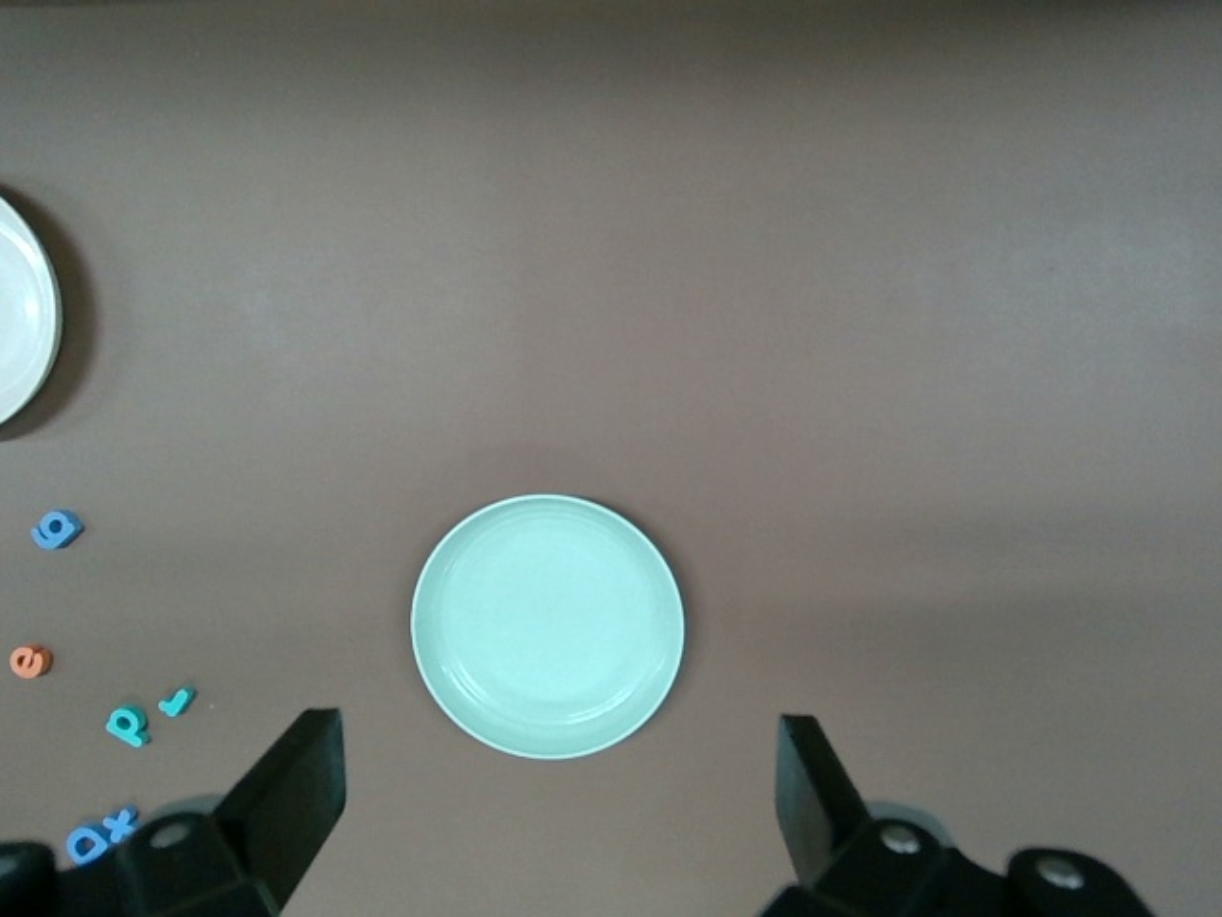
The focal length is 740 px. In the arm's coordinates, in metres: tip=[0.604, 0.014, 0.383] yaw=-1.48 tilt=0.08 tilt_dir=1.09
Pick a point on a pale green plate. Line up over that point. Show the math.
Pale green plate: at (545, 606)
Going straight down, the gripper lands at: (629, 502)
Gap right in the picture ≈ -0.064 m
Gap up in the picture ≈ -0.078 m
Picture right, in the arm's axes = (cos(yaw), sin(yaw)) = (cos(-1.48), sin(-1.48)) = (0.091, -0.996)
Picture up, in the arm's axes = (-sin(yaw), cos(yaw)) = (0.996, 0.091)
Move = gap right × picture right + gap up × picture up = -0.064 × (0.091, -0.996) + (-0.078) × (0.996, 0.091) = (-0.084, 0.057) m
Goal = tip + move = (0.604, 0.014) + (-0.084, 0.057) = (0.520, 0.071) m
Distance to move = √((-0.084)² + 0.057²) = 0.102 m
Lined up before the move (within 0.02 m)? 0.102 ≥ 0.02, so no
